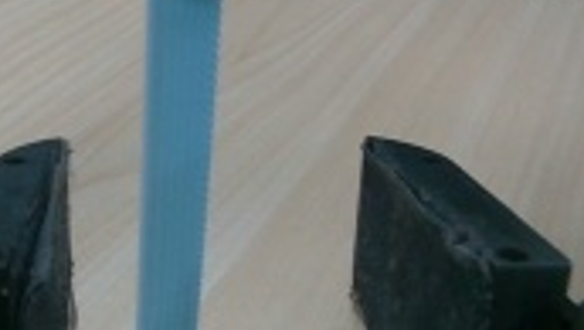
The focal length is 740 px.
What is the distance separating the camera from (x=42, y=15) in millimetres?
372

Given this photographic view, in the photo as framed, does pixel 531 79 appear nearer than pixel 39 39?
No

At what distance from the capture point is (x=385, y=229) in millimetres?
99

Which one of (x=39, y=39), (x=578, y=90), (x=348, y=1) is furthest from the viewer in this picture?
(x=348, y=1)

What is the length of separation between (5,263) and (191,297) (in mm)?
76

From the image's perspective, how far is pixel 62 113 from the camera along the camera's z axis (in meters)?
0.306

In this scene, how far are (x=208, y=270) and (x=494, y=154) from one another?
152mm

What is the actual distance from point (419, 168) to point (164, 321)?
0.065 meters

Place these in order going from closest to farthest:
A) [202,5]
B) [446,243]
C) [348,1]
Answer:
[446,243] < [202,5] < [348,1]

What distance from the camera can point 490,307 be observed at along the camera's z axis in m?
0.077

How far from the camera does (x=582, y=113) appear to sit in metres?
0.386

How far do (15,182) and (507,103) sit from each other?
331 millimetres

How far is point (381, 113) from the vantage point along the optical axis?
354mm

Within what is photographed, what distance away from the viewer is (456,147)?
34.2 centimetres

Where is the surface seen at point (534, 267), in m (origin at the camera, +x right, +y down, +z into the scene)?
(0.023, 0.010, 0.076)

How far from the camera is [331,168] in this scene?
0.312 meters

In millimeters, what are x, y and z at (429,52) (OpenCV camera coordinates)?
(71, -60, 413)

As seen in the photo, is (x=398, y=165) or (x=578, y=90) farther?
(x=578, y=90)

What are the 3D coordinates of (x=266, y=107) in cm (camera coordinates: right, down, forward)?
(-1.3, -2.7, 34.1)

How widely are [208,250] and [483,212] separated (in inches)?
7.11

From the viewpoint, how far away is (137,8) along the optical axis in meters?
0.397

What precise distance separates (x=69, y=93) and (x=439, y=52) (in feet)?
0.666

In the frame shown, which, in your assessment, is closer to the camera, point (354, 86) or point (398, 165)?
point (398, 165)
